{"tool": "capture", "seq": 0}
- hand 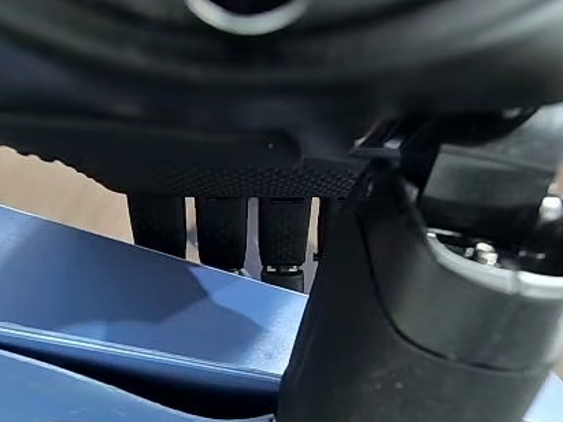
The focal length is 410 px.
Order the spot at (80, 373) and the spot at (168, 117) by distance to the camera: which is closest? The spot at (168, 117).
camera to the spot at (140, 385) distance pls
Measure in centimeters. 8.8 centimetres.
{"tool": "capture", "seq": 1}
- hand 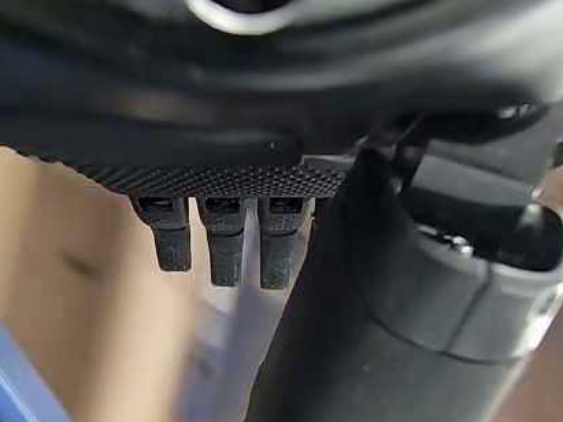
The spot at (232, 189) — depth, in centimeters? 9.9 centimetres.
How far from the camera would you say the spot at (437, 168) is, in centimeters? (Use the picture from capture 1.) 5.3 centimetres.
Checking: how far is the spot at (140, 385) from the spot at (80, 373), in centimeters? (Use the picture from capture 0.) 1.3 centimetres.
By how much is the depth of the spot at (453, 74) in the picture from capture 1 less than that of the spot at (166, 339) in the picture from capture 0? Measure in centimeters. 3.9 centimetres.
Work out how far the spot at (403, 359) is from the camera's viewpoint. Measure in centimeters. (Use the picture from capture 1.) 5.5 centimetres.
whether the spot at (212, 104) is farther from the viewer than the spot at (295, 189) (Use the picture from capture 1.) Nope.
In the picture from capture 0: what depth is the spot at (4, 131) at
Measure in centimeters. 6.3 centimetres.
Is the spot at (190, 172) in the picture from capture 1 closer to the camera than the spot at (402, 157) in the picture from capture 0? Nope.
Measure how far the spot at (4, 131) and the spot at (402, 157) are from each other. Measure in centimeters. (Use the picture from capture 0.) 6.0 centimetres.
